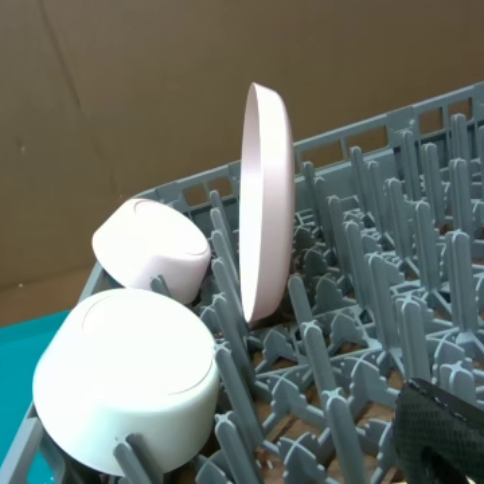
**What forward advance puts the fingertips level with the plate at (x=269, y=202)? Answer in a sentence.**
The forward offset of the plate at (x=269, y=202) from the gripper's fingertips along the gripper's pointing direction is 6.9 in.

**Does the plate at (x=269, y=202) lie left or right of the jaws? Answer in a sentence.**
In the photo, the plate at (x=269, y=202) is found to the right of the gripper.

